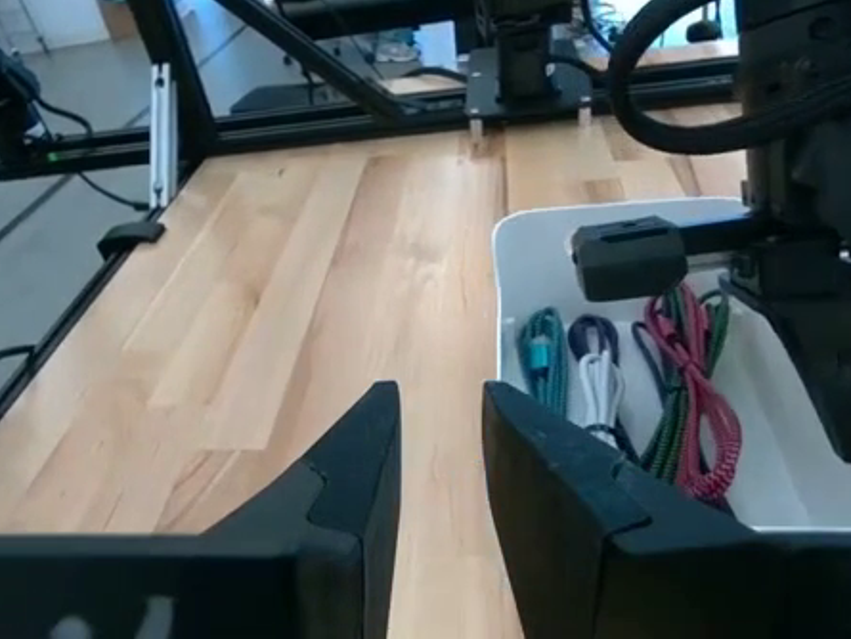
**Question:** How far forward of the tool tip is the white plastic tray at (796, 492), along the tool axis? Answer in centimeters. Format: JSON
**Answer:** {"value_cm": 12.0}

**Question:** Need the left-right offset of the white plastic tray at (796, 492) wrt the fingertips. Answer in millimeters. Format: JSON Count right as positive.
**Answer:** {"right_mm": 164}

